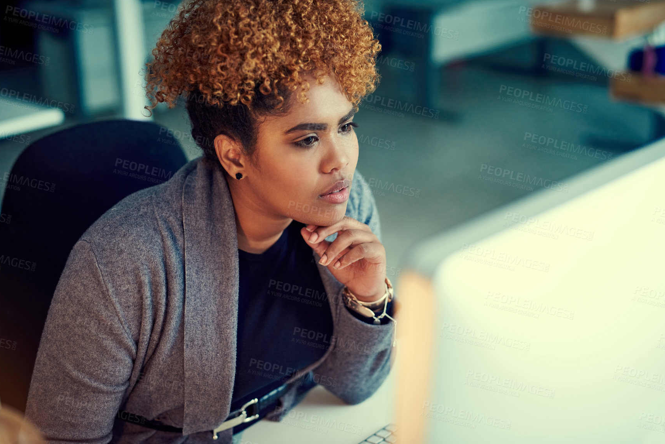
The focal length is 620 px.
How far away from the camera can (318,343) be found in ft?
4.05

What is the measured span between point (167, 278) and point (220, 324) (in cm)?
12

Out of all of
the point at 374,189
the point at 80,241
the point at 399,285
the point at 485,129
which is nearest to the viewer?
the point at 399,285

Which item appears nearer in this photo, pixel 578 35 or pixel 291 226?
pixel 291 226

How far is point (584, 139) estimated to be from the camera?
4182 mm

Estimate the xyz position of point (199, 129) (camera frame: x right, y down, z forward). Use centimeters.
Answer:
(-24, -17, 111)

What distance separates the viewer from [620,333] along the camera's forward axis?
1.72ft

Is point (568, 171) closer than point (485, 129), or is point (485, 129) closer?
point (568, 171)

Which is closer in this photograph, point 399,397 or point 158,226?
point 399,397

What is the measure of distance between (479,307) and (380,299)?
0.79 m

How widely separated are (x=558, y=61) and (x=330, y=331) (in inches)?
206

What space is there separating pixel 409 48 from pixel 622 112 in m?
1.84

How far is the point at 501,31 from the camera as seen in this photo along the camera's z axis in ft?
18.0

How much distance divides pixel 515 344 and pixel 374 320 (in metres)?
0.75

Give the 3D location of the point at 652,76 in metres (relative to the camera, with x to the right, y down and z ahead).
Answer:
(1.65, -0.75, 3.20)

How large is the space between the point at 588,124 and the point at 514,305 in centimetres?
444

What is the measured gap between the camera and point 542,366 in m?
0.47

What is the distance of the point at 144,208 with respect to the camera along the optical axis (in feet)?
3.38

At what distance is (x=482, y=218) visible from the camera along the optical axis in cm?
44

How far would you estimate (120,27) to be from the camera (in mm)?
2826

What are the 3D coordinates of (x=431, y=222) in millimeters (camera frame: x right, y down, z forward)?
(521, 4, 3279)

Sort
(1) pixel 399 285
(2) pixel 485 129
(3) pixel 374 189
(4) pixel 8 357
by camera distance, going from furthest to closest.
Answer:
1. (2) pixel 485 129
2. (3) pixel 374 189
3. (4) pixel 8 357
4. (1) pixel 399 285

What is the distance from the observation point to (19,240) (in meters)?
1.16
